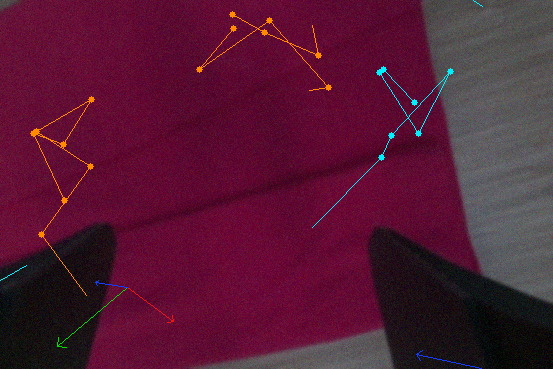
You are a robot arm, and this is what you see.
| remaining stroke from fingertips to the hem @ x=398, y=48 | 13.3 centimetres |
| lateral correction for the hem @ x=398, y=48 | right |
